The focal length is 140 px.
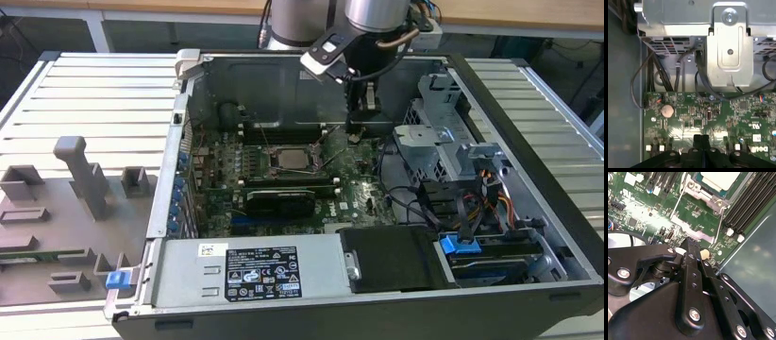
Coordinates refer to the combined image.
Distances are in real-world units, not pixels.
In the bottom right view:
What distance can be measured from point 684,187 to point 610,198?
0.335 ft

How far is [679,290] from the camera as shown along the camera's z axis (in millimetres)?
80

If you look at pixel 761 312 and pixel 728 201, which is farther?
pixel 728 201

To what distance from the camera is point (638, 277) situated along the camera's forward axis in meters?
0.09

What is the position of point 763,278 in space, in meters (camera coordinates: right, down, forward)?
(0.081, 0.025, 0.165)

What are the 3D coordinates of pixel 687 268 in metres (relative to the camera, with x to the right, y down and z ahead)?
(-0.003, 0.009, 0.096)

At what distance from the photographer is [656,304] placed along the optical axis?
0.06 meters

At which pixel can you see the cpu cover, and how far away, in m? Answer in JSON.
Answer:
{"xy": [718, 178], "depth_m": 0.173}

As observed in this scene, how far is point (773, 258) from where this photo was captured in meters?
0.17

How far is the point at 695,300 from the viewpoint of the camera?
2.80 inches

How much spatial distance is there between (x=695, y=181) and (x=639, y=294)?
0.16 meters

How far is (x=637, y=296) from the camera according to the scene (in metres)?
0.17

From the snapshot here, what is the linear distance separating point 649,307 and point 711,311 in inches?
1.44

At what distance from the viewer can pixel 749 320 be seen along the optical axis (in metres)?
0.10

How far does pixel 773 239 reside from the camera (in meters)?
0.18

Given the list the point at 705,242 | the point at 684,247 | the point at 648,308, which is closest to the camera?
the point at 648,308

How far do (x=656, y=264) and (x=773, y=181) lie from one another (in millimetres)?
187

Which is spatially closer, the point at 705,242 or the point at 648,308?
the point at 648,308
